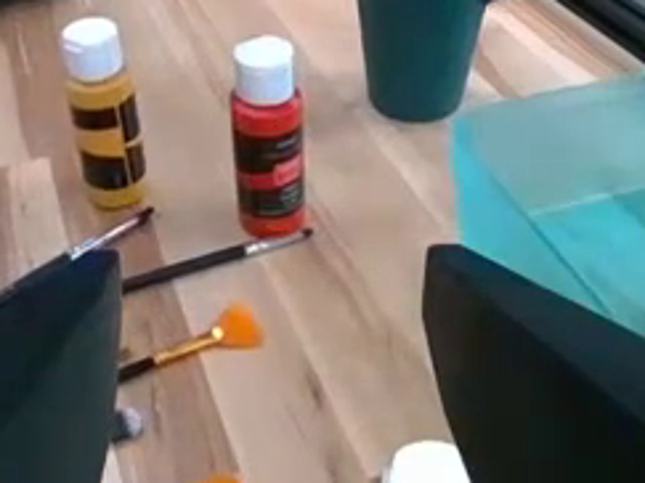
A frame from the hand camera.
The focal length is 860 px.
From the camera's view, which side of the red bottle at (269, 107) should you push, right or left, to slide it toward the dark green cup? left
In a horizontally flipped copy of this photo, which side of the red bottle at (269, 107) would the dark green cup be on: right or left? left
